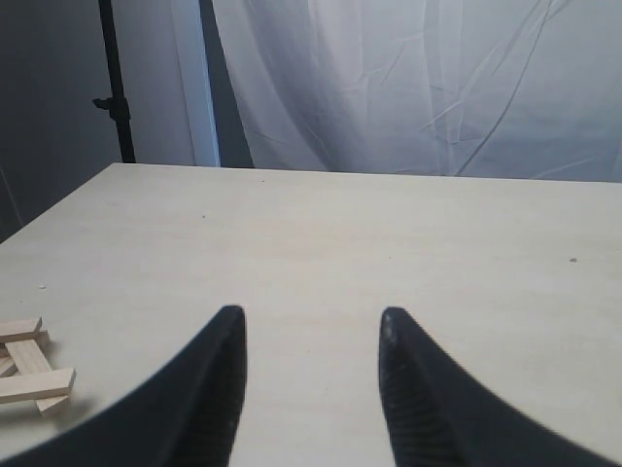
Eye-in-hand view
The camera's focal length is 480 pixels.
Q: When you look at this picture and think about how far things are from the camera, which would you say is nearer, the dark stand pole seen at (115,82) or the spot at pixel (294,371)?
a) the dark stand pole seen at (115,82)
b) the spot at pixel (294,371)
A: b
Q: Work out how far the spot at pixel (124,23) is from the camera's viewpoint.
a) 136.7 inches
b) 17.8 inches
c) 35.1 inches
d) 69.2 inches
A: c
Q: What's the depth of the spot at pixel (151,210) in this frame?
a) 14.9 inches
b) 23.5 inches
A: b
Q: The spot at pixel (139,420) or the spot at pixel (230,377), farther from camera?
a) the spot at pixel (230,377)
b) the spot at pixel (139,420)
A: a
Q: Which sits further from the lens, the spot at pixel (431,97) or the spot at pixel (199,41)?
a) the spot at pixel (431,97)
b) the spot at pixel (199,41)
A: b
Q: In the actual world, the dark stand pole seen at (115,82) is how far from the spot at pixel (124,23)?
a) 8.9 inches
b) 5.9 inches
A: b
